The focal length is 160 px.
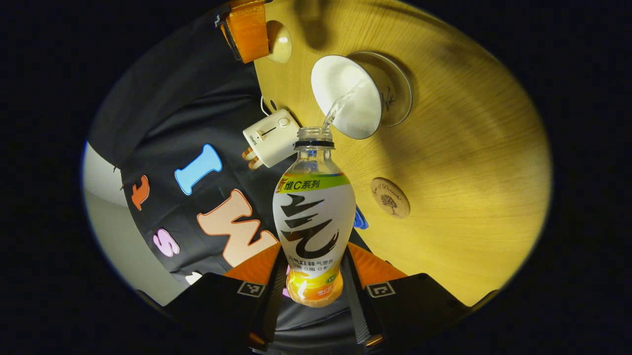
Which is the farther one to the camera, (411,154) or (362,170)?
(362,170)

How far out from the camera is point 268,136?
0.427 meters

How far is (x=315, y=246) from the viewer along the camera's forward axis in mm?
91

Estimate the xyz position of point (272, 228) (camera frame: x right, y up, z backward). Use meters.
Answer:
(-0.183, -0.240, -0.647)

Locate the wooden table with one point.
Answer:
[469, 162]

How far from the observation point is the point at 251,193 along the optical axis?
66.8cm

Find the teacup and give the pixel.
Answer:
(347, 96)

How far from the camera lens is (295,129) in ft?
1.445

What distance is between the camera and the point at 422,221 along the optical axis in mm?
241

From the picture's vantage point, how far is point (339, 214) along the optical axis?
0.307 ft

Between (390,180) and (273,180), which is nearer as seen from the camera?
(390,180)

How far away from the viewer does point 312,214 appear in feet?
0.290

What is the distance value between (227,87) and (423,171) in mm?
1003

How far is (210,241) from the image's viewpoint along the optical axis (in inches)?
23.53

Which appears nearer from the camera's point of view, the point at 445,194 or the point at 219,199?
the point at 445,194

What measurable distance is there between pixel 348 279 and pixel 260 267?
6.1cm

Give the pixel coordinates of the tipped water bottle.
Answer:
(313,217)

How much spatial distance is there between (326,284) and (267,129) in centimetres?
44.6

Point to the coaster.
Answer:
[390,197]

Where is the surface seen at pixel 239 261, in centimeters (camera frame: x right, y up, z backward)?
(-35.5, -43.6, -59.8)

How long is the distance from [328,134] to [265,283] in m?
0.119
